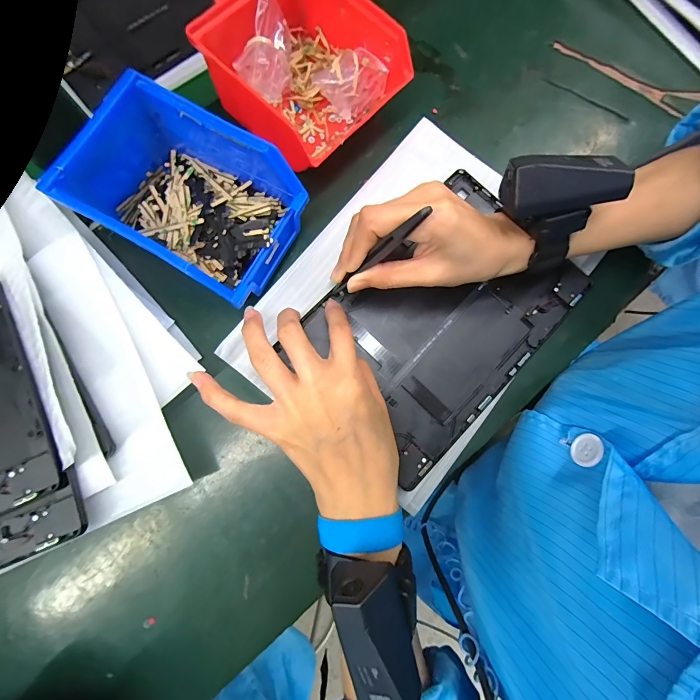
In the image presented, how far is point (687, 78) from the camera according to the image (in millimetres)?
346

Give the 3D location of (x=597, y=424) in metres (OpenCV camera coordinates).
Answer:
(0.150, 0.045, 0.204)

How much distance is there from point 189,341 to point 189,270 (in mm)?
80

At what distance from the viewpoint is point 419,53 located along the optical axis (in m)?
0.330

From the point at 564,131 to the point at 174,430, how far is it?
0.429 m

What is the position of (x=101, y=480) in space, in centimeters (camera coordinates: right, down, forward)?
(-16.7, 8.8, 22.7)

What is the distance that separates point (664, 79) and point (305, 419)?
1.688 feet

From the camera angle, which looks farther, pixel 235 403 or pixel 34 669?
pixel 34 669

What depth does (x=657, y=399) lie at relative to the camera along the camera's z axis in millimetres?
194

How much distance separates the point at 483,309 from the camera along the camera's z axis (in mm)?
286

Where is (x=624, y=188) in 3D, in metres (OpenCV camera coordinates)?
(0.167, -0.098, 0.204)

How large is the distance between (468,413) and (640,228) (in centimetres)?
18.1

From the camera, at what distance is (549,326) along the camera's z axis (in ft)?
0.938

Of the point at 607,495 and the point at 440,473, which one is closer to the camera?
the point at 607,495

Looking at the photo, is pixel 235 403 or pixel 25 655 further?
pixel 25 655

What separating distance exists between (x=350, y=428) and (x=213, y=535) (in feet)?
0.480

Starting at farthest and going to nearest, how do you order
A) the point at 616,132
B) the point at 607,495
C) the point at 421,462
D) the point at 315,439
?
the point at 616,132, the point at 421,462, the point at 315,439, the point at 607,495

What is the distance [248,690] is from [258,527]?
284 millimetres

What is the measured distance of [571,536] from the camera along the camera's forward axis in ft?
0.630

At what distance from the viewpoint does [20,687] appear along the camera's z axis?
0.234 m

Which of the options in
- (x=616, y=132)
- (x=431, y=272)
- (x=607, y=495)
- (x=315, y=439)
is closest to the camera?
(x=607, y=495)

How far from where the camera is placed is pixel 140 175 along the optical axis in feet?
0.908

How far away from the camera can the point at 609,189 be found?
0.206 metres
